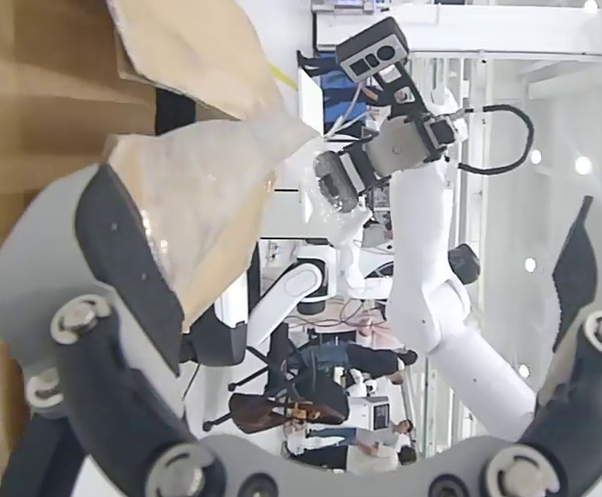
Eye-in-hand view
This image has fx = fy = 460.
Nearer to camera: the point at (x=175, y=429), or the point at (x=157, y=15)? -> Pretty sure it's the point at (x=175, y=429).
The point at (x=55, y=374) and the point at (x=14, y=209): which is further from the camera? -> The point at (x=14, y=209) is farther.
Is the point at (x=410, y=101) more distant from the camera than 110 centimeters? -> No.
